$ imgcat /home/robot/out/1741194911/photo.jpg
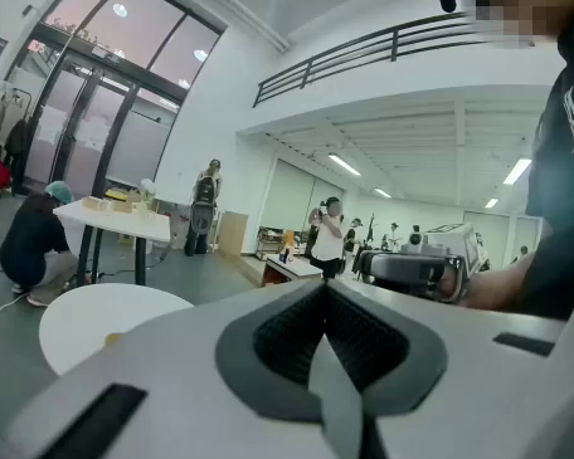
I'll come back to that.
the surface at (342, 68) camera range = 1.74 metres
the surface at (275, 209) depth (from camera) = 4.57 metres
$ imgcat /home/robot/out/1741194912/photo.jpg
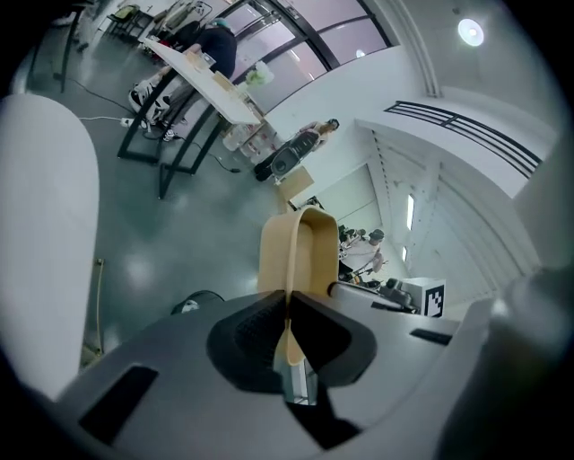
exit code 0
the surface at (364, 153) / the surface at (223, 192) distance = 3.24 metres
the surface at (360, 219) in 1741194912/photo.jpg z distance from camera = 4.43 metres
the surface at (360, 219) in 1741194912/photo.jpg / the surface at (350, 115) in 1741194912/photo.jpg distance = 3.33 metres
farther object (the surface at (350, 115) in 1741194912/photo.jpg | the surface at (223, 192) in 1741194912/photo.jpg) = The surface at (350, 115) in 1741194912/photo.jpg
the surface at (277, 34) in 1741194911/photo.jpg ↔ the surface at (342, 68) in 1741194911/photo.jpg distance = 2.34 metres
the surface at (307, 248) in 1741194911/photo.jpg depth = 5.27 metres
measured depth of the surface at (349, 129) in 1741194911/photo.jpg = 2.43 metres
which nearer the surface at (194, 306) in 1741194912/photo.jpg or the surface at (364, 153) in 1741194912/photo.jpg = The surface at (194, 306) in 1741194912/photo.jpg
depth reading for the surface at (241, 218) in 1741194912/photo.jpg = 1.32 metres
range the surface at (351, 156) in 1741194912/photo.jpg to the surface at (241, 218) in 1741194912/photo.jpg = 2.98 metres
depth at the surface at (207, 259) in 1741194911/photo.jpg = 2.81 metres
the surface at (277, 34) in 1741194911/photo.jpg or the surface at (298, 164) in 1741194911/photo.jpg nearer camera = The surface at (277, 34) in 1741194911/photo.jpg
